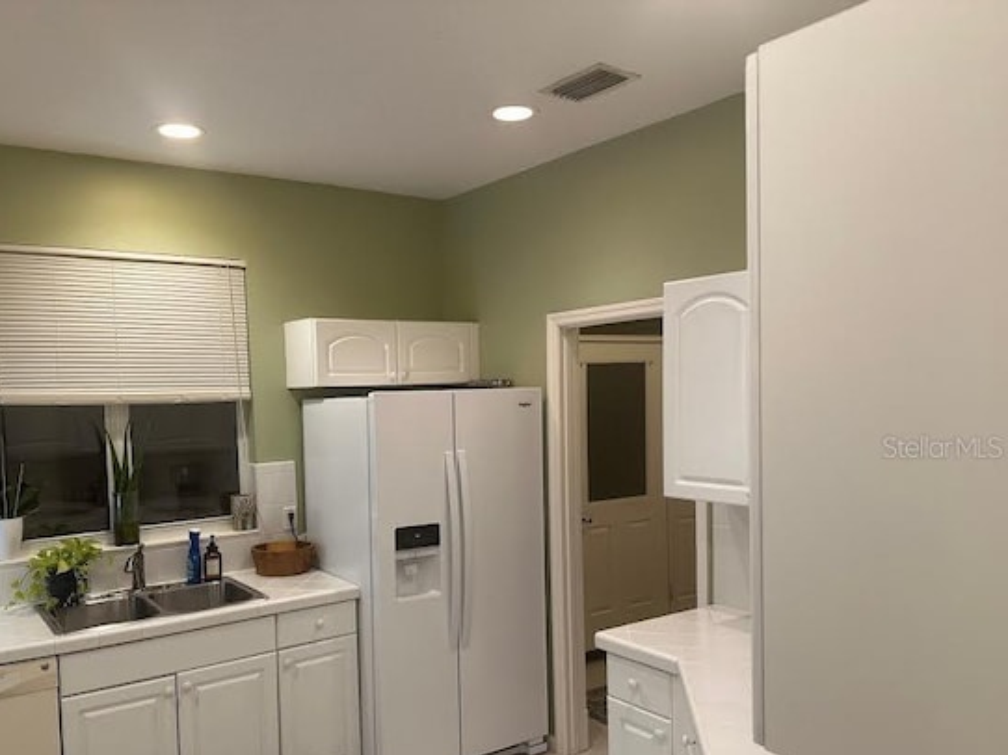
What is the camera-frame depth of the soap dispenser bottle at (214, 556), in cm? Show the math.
Edge pixels: (212, 535), (212, 582)
Real size across the line of sight ≈ 20.9 cm
Size in the image = 582 - 535 = 47 px
Focal length ≈ 860 px
Depth = focal length * real size / size in the image = 860 * 20.9 / 47 = 382.4 cm
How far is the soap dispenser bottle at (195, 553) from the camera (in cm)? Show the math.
Edge pixels: (194, 529), (194, 583)
Real size across the line of sight ≈ 24.3 cm
Size in the image = 583 - 529 = 54 px
Depth = focal length * real size / size in the image = 860 * 24.3 / 54 = 387.0 cm
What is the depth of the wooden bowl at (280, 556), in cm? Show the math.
Edge pixels: (251, 559), (317, 556)
Real size across the line of sight ≈ 30.2 cm
Size in the image = sqrt((317 - 251)^2 + (559 - 556)^2) = 66 px
Depth = focal length * real size / size in the image = 860 * 30.2 / 66 = 393.5 cm
